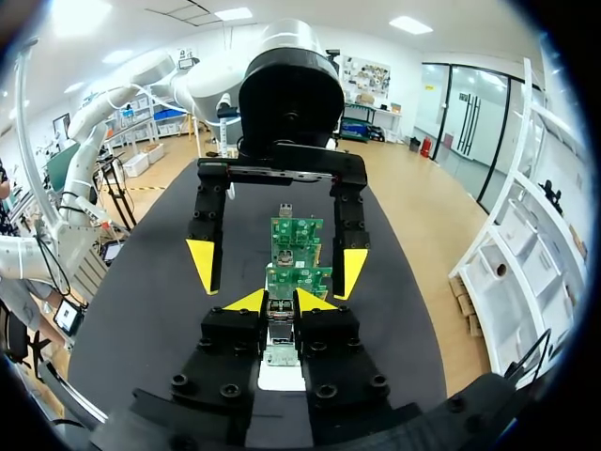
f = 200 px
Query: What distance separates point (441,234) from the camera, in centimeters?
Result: 154
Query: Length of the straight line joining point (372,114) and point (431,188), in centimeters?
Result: 236
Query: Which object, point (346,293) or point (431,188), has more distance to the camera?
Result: point (431,188)
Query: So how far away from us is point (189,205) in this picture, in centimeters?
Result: 51
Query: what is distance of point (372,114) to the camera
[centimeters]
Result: 366
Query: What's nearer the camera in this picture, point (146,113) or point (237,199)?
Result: point (237,199)
